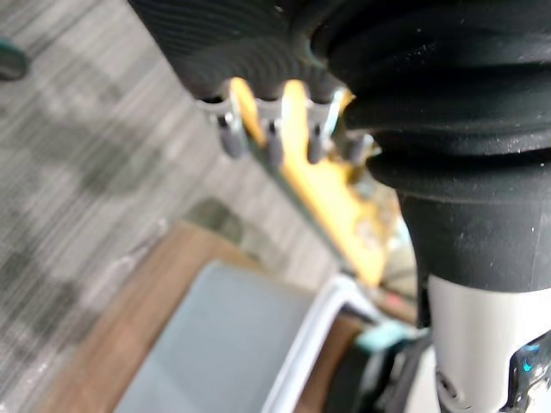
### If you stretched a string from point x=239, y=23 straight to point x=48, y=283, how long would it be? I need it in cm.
Looks like 61.9 centimetres.

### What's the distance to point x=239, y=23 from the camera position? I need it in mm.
Its depth is about 67 millimetres.

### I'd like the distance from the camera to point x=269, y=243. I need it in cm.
95.6 centimetres, roughly.

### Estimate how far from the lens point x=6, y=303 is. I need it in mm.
About 439 millimetres from the camera.

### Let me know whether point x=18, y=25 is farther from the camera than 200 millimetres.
Yes.

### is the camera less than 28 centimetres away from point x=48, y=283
No.

